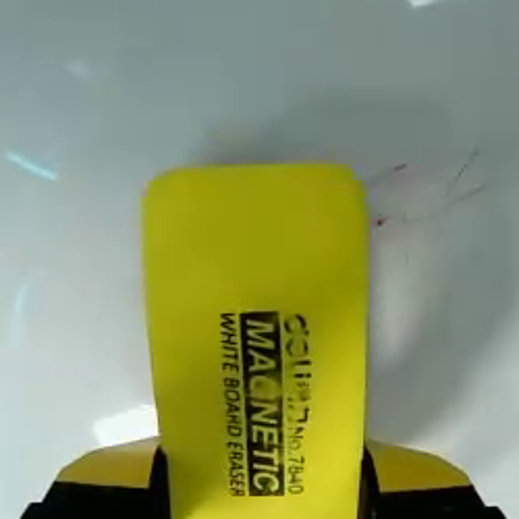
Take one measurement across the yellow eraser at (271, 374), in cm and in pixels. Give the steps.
True span ≈ 4.4 cm
Endpoints: (154, 374), (364, 374)
Span in the image = 364 − 154 = 210 px
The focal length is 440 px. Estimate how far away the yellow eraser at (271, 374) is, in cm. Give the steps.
Depth = focal length × true span / span in the image = 440 × 4.4 / 210 = 9.2 cm
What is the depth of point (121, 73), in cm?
12.3
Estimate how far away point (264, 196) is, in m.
0.089
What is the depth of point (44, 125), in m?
0.124
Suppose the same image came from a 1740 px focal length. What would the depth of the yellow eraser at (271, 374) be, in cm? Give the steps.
Depth = focal length × true span / span in the image = 1740 × 4.4 / 210 = 36.5 cm
